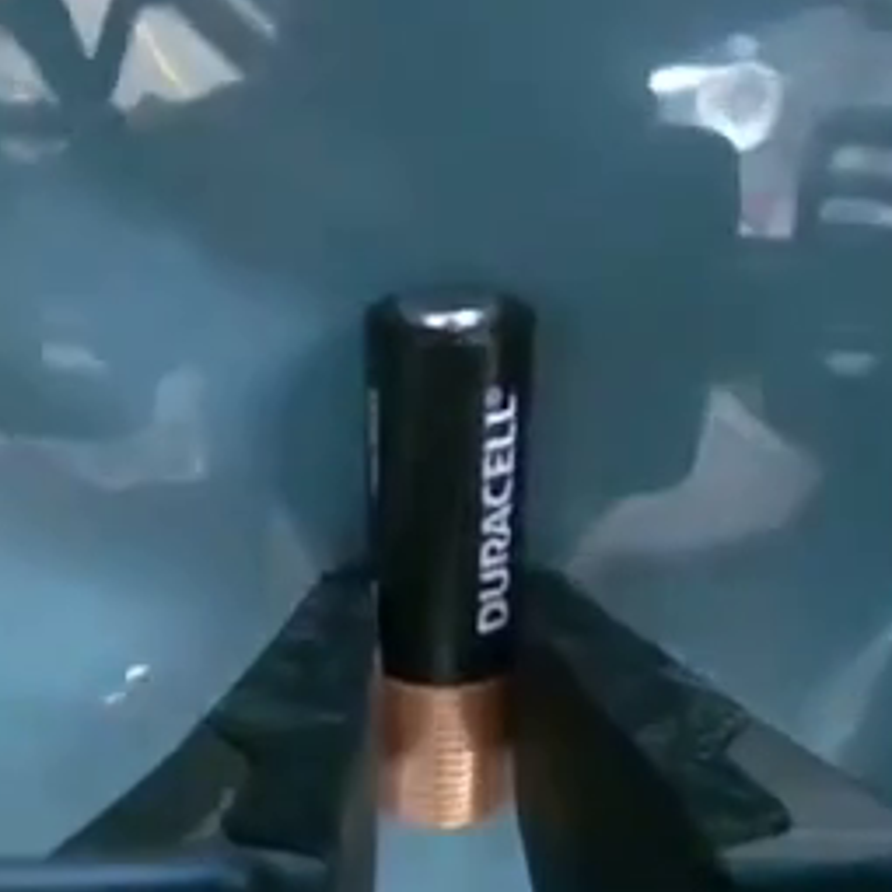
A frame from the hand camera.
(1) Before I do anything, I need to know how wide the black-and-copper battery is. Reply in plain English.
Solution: 0.013m or so.
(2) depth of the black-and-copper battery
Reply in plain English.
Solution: I'd estimate 0.090m.
